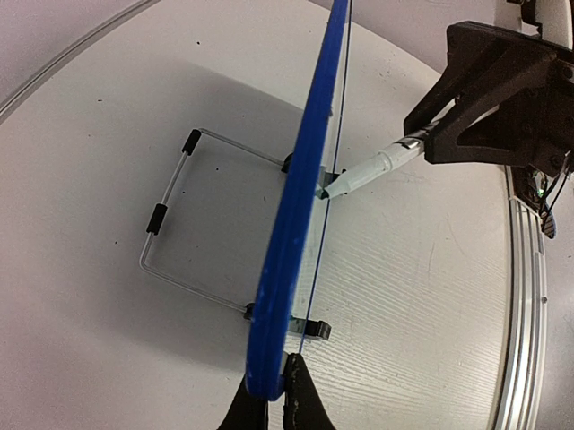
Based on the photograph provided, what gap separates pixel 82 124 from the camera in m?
0.281

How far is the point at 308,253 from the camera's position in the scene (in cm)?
28.8

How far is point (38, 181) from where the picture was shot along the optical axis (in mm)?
240

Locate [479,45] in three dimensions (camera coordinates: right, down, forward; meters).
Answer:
(0.101, -0.083, 0.116)

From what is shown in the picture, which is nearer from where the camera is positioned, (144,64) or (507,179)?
(144,64)

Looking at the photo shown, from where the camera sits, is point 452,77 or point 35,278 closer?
point 452,77

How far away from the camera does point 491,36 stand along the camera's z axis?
112 mm

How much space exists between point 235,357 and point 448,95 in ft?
0.771

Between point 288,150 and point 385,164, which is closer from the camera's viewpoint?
point 385,164

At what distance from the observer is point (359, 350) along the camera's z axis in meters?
0.258

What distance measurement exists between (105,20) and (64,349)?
477 millimetres

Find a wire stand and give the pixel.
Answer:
(157, 219)

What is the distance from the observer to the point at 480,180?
42.7cm

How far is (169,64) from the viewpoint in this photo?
0.352 metres

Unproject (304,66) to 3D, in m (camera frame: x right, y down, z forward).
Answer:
(0.037, -0.211, 0.417)

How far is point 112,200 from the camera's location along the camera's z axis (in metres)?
0.257

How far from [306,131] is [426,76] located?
0.602m

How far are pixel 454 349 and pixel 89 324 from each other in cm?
36.9
